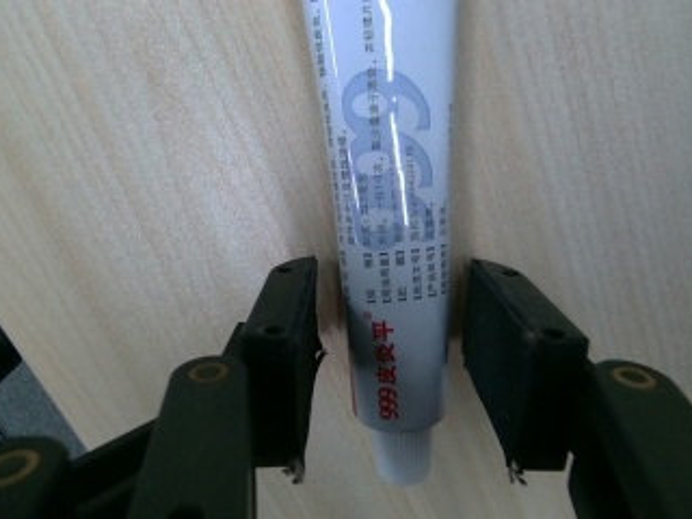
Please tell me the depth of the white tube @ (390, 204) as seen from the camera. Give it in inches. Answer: 3.3in.
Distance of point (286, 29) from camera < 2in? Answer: No.
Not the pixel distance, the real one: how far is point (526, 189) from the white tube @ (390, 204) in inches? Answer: 1.5in.
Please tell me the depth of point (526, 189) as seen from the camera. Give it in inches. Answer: 4.2in.
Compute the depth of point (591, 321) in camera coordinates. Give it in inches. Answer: 4.6in.
